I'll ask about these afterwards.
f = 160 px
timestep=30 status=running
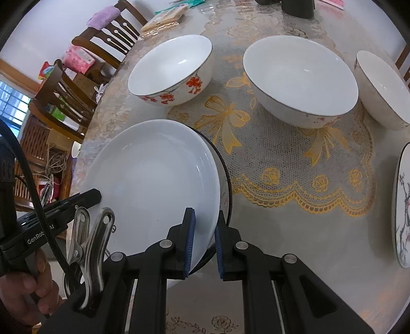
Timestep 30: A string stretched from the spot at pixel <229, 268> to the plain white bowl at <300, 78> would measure 0.20 metres.
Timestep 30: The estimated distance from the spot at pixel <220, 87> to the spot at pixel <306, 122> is 0.14 metres.
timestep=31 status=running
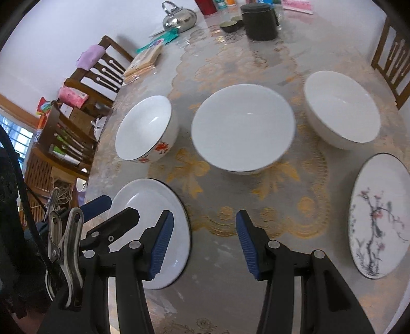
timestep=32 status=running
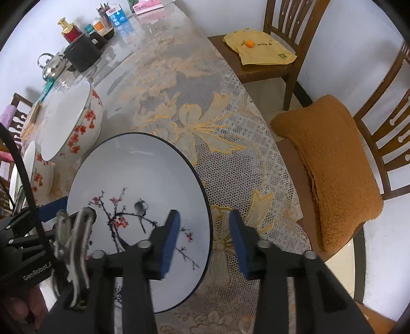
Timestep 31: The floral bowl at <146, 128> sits 0.30 metres from the camera.
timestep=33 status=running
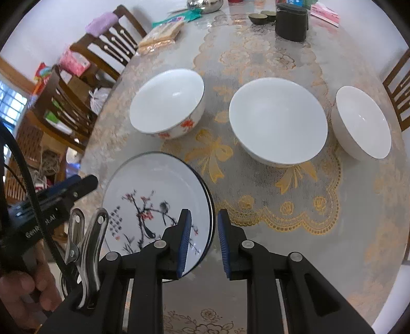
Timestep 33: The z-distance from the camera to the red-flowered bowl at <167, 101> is 0.27 metres.
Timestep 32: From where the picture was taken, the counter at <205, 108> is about 0.18 metres away.
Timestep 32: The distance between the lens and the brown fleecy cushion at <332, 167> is 0.37 metres.
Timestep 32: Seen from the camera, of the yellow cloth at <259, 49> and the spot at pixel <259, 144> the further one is the yellow cloth at <259, 49>.
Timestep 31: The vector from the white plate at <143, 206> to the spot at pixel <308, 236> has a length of 0.26 metres.
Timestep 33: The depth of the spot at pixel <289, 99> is 0.19 metres.
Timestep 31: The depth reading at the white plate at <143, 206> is 0.25 metres.
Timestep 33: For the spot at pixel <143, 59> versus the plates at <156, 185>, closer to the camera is the plates at <156, 185>.
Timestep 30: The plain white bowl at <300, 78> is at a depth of 0.15 metres.
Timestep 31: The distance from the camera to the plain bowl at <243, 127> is 0.21 metres.
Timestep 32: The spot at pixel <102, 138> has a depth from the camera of 0.19 metres.
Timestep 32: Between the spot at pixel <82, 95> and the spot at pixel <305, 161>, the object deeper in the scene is the spot at pixel <305, 161>.
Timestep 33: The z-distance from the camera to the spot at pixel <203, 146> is 0.25 metres.
